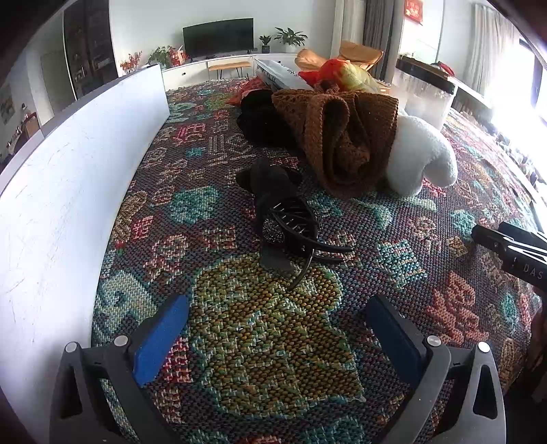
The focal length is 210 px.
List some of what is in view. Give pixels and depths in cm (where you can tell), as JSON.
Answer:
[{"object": "white plush", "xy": [416, 153], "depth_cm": 12.1}, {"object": "brown knit", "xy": [342, 136], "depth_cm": 13.2}, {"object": "cloth", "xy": [273, 358], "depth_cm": 9.5}, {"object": "box wall", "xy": [85, 153]}, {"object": "red-and-yellow plush", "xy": [342, 73], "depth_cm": 14.6}]

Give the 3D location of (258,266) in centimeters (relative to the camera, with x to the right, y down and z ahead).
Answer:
(-1.1, 2.0, 12.7)

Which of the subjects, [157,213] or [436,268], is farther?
[157,213]

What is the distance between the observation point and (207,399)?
0.08m

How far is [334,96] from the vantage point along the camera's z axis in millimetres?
114

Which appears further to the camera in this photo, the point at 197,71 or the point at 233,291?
the point at 197,71

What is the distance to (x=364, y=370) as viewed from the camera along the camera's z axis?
0.09 meters

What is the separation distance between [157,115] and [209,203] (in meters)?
0.20

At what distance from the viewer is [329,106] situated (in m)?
0.12

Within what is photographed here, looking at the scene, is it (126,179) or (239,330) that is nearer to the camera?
(239,330)

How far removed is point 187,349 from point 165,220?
0.318 feet

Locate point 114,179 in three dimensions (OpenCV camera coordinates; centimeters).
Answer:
(-14.6, -4.9, 14.2)

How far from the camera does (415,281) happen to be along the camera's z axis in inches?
4.71

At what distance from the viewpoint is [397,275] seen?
4.84 inches

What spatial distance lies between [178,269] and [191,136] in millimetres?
182

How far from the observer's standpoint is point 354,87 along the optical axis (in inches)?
6.24

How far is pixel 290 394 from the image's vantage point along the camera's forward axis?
0.272ft

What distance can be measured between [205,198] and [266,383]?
5.44 inches
